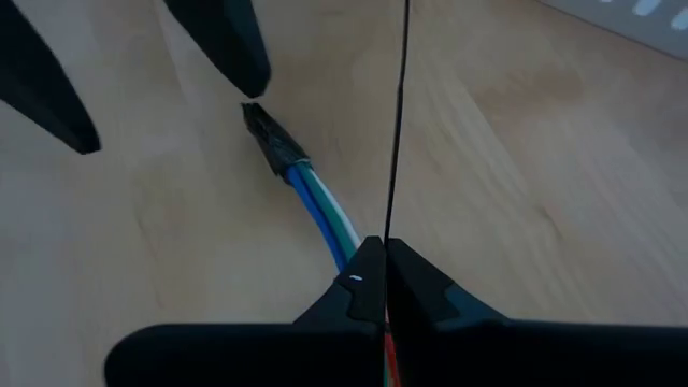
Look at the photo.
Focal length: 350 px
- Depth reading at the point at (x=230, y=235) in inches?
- ~6.5 inches
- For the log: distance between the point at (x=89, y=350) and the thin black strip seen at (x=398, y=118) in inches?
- ~7.1 inches
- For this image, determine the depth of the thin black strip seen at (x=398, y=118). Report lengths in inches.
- ~6.4 inches
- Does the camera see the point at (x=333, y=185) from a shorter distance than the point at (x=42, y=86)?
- no
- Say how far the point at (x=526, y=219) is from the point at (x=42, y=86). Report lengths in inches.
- ~6.3 inches
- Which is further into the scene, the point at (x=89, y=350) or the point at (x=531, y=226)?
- the point at (x=89, y=350)
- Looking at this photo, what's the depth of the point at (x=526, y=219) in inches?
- ~5.6 inches
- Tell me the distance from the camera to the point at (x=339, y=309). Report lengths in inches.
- ~2.5 inches
